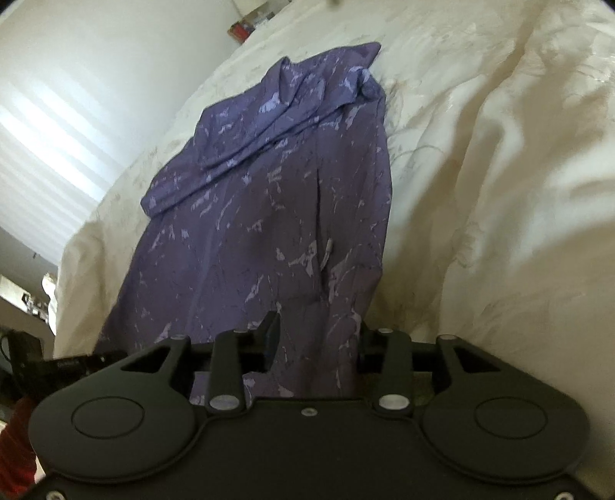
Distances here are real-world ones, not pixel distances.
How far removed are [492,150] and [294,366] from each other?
0.173 metres

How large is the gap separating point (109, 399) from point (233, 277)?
0.187 metres

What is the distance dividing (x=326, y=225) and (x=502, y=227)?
12.2cm

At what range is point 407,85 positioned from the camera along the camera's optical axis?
25.6 cm

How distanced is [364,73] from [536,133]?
22.7 centimetres

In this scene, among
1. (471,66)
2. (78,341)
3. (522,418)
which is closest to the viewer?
(522,418)

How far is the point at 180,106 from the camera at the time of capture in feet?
4.347

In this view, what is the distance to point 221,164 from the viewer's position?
1.230ft

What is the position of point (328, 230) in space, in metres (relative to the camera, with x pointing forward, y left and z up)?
(0.201, -0.010, 0.020)

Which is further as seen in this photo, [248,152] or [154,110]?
[154,110]

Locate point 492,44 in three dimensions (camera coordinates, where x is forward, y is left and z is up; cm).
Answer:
(20.7, -20.3, 24.2)

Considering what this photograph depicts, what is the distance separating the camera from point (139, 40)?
0.999m

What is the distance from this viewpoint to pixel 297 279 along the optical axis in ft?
0.629

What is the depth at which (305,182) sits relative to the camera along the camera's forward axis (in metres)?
0.245

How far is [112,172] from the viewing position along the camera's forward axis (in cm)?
120.3

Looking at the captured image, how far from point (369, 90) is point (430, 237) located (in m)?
0.201

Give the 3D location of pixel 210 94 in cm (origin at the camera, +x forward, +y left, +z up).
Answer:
(72.1, 30.9, 49.2)

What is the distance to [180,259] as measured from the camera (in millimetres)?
314

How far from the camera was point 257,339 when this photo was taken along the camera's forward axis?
98 mm

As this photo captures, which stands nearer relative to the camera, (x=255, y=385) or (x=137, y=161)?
(x=255, y=385)

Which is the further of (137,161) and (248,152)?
(137,161)

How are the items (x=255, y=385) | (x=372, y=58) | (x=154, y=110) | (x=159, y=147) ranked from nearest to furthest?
1. (x=255, y=385)
2. (x=372, y=58)
3. (x=159, y=147)
4. (x=154, y=110)

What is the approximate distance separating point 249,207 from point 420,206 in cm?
16.5
